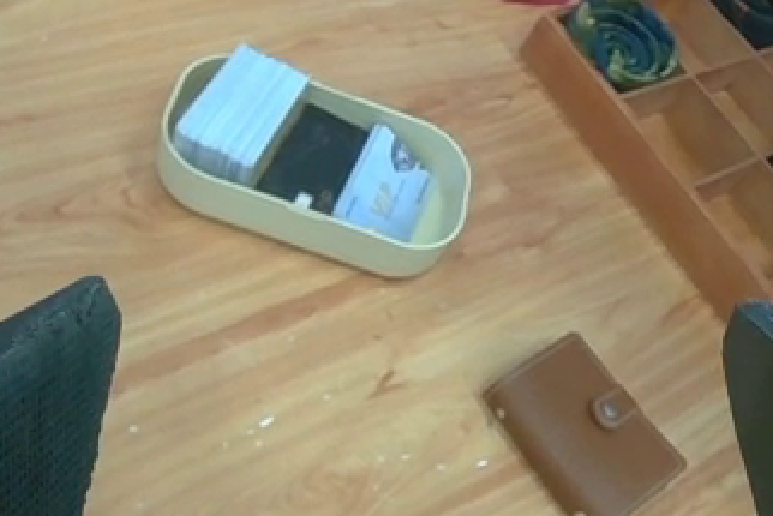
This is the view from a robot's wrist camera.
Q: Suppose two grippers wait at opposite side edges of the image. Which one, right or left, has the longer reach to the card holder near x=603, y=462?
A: left
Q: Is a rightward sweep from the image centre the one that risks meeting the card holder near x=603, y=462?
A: yes
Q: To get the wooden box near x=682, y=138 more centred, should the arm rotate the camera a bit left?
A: no
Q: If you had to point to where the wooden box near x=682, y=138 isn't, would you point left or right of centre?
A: left
